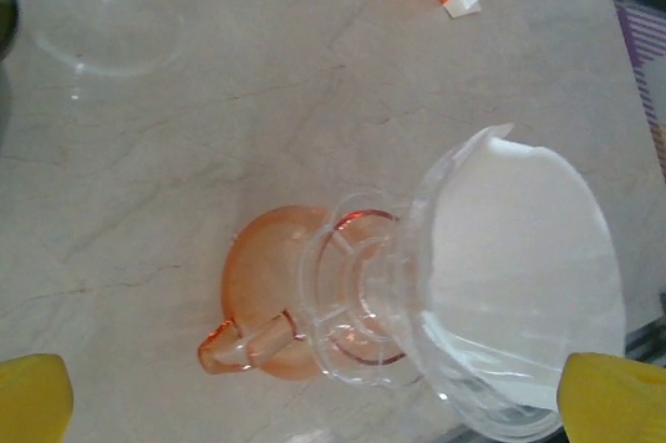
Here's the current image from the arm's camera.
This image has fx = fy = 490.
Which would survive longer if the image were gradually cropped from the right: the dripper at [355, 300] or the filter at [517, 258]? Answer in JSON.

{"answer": "the dripper"}

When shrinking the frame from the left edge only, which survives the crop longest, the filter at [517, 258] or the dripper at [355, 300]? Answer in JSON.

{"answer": "the filter"}

